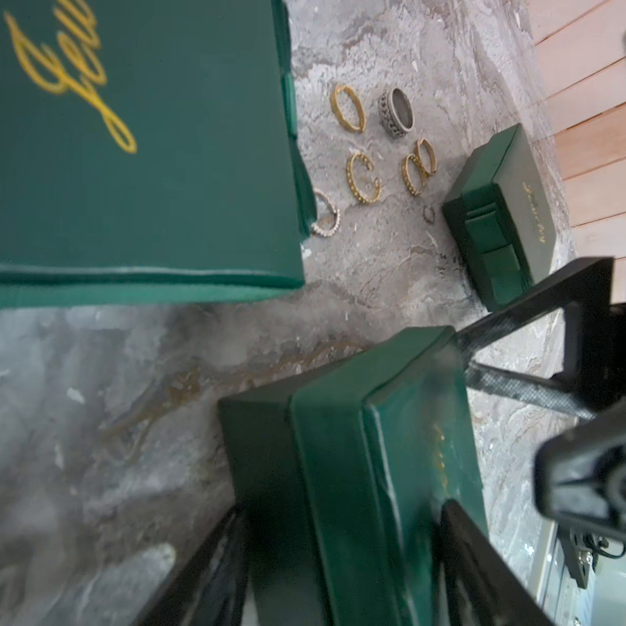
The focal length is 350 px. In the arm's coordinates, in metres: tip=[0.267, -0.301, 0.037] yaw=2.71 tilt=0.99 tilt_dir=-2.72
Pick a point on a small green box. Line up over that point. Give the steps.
Small green box: at (497, 214)
Where the gripper would land: (344, 518)
Offset right in the image ~ 0.105 m
Offset up in the image ~ 0.120 m
Image right, in the arm's axes = (cos(yaw), sin(yaw)) = (cos(2.71), sin(2.71)) = (-0.908, 0.418)
Image up, in the arm's axes = (-sin(yaw), cos(yaw)) = (-0.418, -0.908)
Move = offset right * image right + offset up * image up = 0.105 * (-0.908, 0.418) + 0.120 * (-0.418, -0.908) = (-0.145, -0.065) m
Goal = tip + move = (0.267, -0.301) + (-0.145, -0.065) = (0.122, -0.366) m
Distance to move = sqrt((-0.145)**2 + (-0.065)**2) = 0.159 m
Lined up already (within 0.02 m)? 0.159 >= 0.02, so no
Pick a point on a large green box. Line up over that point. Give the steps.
Large green box: at (76, 159)
Where the gripper would land: (344, 518)
Offset right in the image ~ -0.069 m
Offset up in the image ~ 0.061 m
Image right, in the arm's axes = (cos(yaw), sin(yaw)) = (cos(2.71), sin(2.71)) = (-0.908, 0.418)
Image up, in the arm's axes = (-sin(yaw), cos(yaw)) = (-0.418, -0.908)
Move = offset right * image right + offset up * image up = -0.069 * (-0.908, 0.418) + 0.061 * (-0.418, -0.908) = (0.037, -0.084) m
Goal = tip + move = (0.267, -0.301) + (0.037, -0.084) = (0.304, -0.385) m
Distance to move = sqrt(0.037**2 + (-0.084)**2) = 0.092 m
Lined up already (within 0.02 m)? 0.092 >= 0.02, so no
